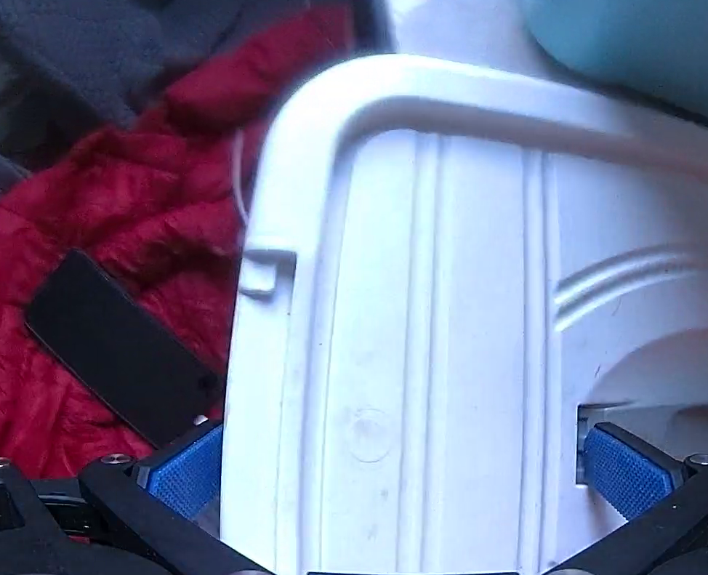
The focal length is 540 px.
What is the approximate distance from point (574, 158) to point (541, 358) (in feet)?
0.224

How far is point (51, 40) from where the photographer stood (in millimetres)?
391

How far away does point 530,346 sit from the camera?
14.8cm

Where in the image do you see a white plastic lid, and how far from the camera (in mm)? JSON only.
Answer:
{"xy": [456, 302], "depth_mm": 148}

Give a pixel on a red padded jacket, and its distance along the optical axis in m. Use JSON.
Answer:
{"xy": [92, 244], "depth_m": 0.404}

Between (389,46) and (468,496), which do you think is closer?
(468,496)

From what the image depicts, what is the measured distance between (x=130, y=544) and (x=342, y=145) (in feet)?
0.379

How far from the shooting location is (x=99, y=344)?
393mm

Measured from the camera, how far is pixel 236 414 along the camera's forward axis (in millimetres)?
125

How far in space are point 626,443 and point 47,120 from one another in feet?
1.829

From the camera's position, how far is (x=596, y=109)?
6.56 inches

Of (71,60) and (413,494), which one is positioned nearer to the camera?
(413,494)

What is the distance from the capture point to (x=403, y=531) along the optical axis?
12.9cm

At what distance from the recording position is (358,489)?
13.2 cm

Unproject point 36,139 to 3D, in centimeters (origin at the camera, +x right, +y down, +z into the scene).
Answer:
(-33.2, -15.1, 48.4)

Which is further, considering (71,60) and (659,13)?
(71,60)

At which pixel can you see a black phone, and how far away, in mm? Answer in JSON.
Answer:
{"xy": [122, 344], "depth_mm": 398}

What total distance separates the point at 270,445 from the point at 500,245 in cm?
8.4

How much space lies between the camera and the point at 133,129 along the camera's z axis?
1.436 ft

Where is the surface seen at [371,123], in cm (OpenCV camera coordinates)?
(0.4, -4.8, 15.4)
